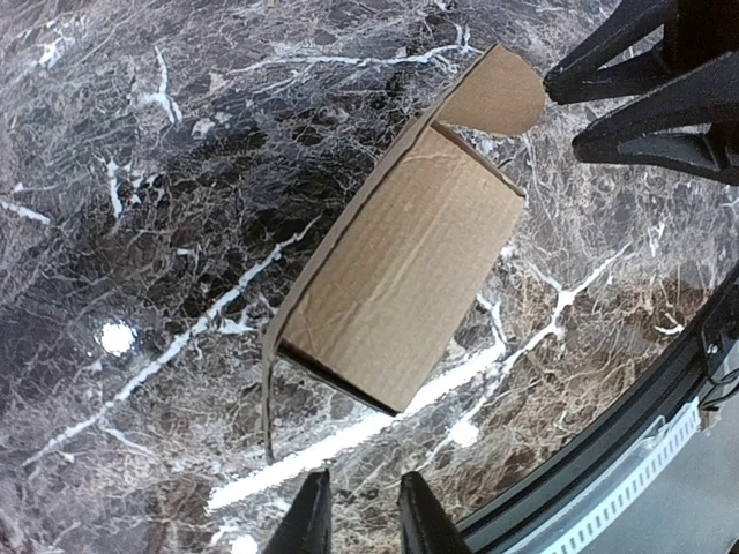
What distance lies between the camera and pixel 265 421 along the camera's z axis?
0.23 metres

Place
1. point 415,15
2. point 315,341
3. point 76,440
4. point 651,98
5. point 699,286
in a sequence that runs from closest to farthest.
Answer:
point 651,98 → point 315,341 → point 76,440 → point 415,15 → point 699,286

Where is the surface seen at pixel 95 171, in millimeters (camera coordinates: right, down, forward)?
(-175, -71, 216)

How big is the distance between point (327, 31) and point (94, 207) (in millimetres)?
206

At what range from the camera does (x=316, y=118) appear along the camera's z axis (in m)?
0.25

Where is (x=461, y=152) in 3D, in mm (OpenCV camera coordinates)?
(43, -53, 157)

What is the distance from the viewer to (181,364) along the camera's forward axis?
0.728ft

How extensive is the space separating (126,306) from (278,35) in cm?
21.5

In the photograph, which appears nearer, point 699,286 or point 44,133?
point 44,133

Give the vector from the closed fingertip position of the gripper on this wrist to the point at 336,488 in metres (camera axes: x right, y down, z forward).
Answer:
(-0.018, 0.084, 0.144)

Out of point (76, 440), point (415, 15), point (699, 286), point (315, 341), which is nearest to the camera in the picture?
point (315, 341)

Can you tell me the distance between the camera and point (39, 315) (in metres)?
0.20

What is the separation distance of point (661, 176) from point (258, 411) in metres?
0.44

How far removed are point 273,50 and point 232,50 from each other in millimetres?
29

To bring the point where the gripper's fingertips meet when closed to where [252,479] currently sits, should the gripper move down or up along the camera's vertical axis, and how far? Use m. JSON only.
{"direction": "down", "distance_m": 0.075}

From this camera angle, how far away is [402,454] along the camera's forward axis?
24.7cm

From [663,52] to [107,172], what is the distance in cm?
31.2

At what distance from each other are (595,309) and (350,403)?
0.21m

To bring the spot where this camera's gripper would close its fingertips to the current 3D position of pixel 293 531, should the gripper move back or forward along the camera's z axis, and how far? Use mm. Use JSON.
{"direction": "back", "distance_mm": 27}

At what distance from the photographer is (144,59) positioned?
22.6cm

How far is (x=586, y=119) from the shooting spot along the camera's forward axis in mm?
304

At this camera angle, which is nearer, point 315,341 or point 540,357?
point 315,341

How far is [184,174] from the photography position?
0.751 feet

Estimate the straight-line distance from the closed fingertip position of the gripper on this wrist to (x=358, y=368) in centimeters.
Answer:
5.3

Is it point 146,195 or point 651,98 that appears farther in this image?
point 146,195

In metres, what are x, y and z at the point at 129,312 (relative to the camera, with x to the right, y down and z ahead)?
(-0.142, 0.021, 0.217)

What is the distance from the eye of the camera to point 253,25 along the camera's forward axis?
0.24 metres
